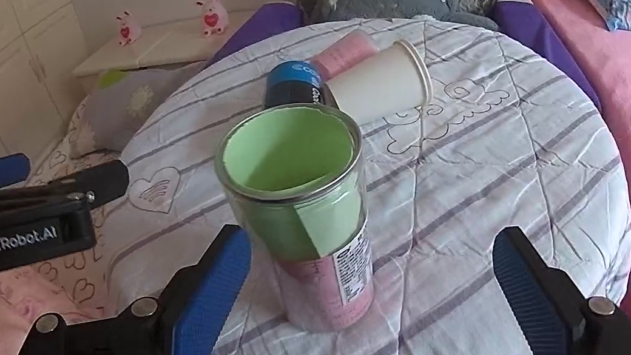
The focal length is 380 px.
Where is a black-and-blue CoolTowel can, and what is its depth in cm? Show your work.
Pixel: (293, 81)
Endpoints: (266, 85), (323, 81)
Apparent size = √((323 - 266)² + (85 - 81)²) = 57 px
Physical size ≈ 5.8 cm
Distance from the camera = focal length × physical size / apparent size = 380 × 5.8 / 57 = 38.7 cm
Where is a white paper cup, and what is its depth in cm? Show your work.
Pixel: (388, 84)
Endpoints: (366, 59), (396, 112)
Apparent size = √((396 - 366)² + (112 - 59)²) = 61 px
Physical size ≈ 6.2 cm
Distance from the camera = focal length × physical size / apparent size = 380 × 6.2 / 61 = 38.6 cm
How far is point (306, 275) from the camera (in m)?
0.17
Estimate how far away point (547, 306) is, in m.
0.08
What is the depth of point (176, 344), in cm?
6.4
